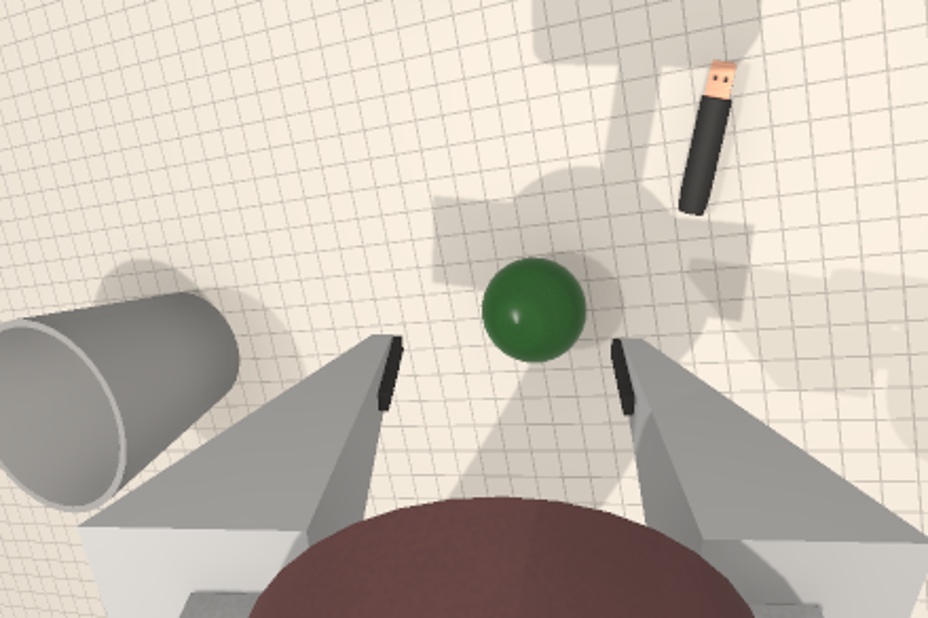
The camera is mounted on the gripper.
tcp to the cup at (70, 411) along the approach axis, how far
Answer in inches. Answer: 4.7
Is the gripper's aim off the plug at (707, 140) by no more than 2 in? Write 1 for yes and 0 for no. Answer: 0
Is the ball at (533, 310) within 0.6 in of the gripper's line of approach? Write 1 for yes and 0 for no. Answer: 0
